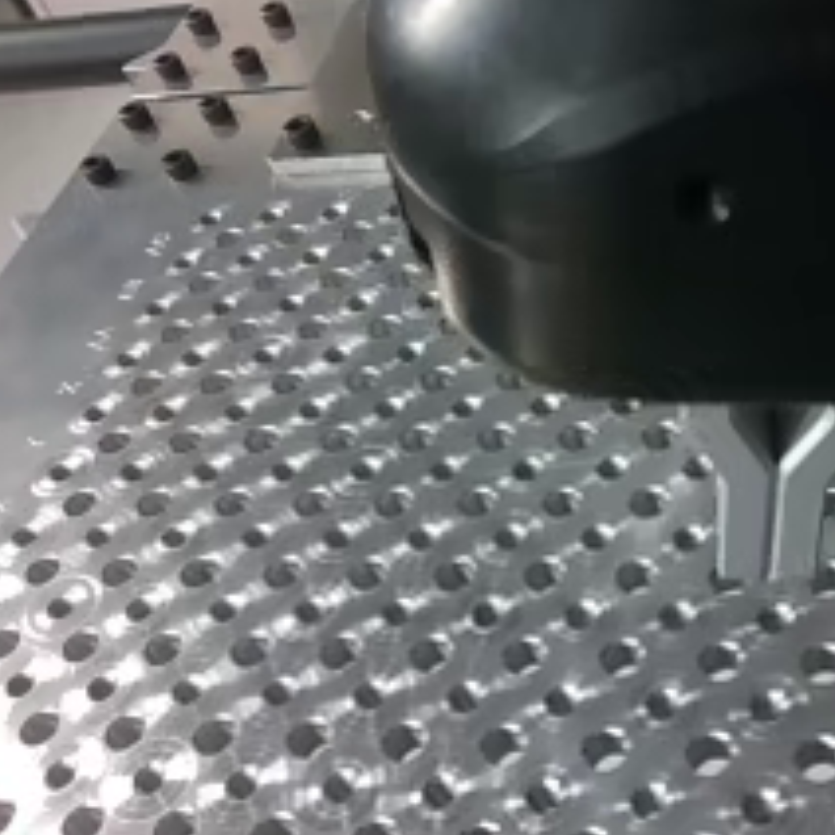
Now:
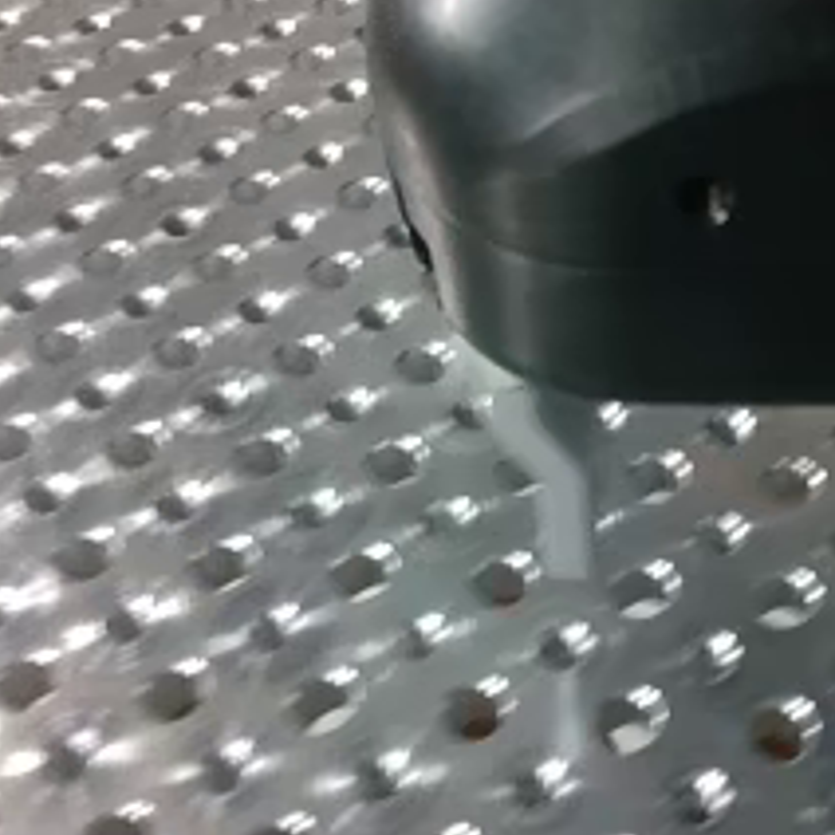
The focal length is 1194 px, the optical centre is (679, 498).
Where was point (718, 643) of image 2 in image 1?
out of view
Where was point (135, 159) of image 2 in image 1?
[446, 544]
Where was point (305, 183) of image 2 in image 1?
[590, 562]
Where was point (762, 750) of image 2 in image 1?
out of view
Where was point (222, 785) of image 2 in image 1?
out of view
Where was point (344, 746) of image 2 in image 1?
out of view
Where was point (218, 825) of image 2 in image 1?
out of view
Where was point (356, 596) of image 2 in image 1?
out of view
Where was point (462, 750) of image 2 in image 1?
out of view
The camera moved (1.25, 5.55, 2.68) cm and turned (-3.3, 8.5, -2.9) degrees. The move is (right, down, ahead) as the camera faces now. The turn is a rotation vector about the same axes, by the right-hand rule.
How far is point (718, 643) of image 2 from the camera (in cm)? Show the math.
Match in image 1: out of view, so can't triangulate
Depth by eye ≈ 16.4 cm
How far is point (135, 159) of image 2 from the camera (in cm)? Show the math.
Match in image 1: (446, 544)
Lens distortion: small
With the camera's turn undone = (446, 544) rotated by (3.3, -8.5, 2.9) degrees = (255, 459)
Shift in y = 459 - 159 = 300 px
Pixels from centre = 459 - 498 = -39 px
Depth = (focal length × move down - pixels from centre × move ahead) / shift = (1194 × 5.55 - (-39) × 2.68) / 300 = (6626.7 - (-104.52)) / 300 = 6731.22 / 300 = 22.4 cm
